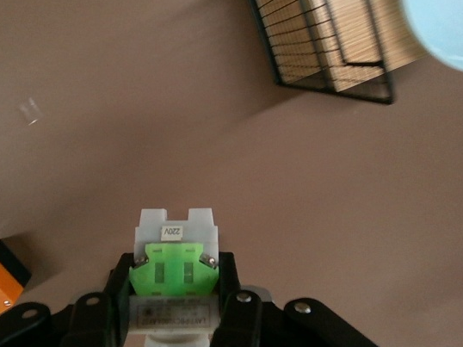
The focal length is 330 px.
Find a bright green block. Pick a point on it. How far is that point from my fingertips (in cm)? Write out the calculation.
Where the fingertips would meet: at (177, 271), depth ≈ 16.4 cm
Bright green block: at (174, 272), depth ≈ 13.5 cm
Forward = object depth - fingertip depth = 13.5 - 16.4 = -2.9 cm
Right of the fingertips ≈ 0.0 cm
Down from the fingertips ≈ -1.0 cm
Distance = √(forward² + right² + down²) = √((-2.9)² + 0.0² + (-1.0)²) = 3.1 cm
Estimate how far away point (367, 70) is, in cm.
31.2
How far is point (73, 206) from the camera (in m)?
0.479
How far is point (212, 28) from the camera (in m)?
0.442
